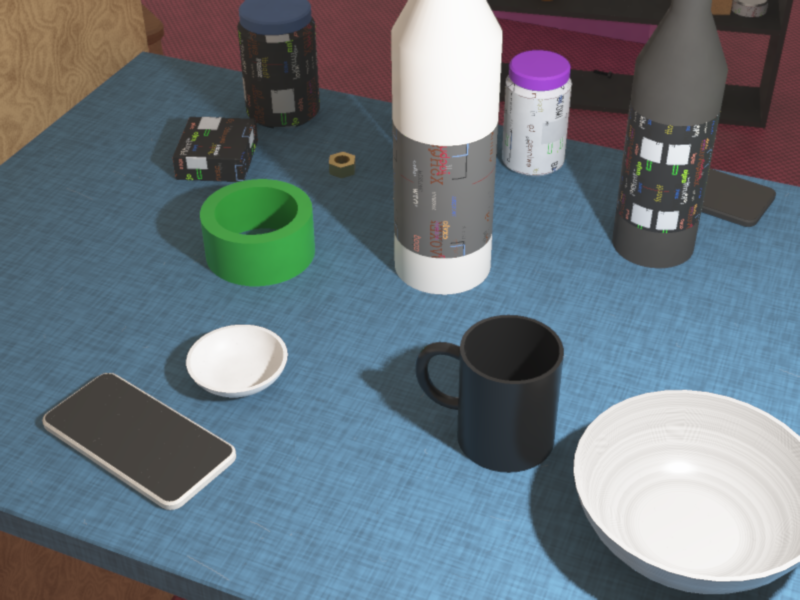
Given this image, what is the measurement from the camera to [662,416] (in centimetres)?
86.6

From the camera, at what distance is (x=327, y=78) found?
3.15 metres

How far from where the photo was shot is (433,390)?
901 millimetres

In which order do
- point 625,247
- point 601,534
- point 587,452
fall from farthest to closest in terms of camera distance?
point 625,247, point 587,452, point 601,534

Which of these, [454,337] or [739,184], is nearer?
[454,337]

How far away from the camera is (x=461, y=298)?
103.8 cm

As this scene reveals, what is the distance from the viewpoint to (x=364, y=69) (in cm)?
318.7

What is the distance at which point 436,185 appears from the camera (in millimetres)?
969

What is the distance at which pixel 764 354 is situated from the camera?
97.7 centimetres

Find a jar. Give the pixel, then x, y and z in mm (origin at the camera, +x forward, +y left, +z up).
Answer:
(279, 62), at (1206, 124, 245)

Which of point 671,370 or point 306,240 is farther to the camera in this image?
point 306,240

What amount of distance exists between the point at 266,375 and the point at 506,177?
0.37 m

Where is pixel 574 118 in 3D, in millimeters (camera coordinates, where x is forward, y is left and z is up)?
(2977, -444, 462)

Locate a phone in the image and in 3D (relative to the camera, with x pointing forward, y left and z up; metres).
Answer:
(140,440), at (0.896, 0.199, -0.108)

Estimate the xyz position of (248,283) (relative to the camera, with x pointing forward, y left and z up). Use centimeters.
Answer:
(105.2, 13.6, 1.5)

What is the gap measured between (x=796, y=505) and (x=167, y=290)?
0.56 meters

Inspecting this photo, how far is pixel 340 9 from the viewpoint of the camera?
3473 millimetres

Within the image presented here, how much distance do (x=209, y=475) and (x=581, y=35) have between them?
2696mm

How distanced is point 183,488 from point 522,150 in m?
0.51
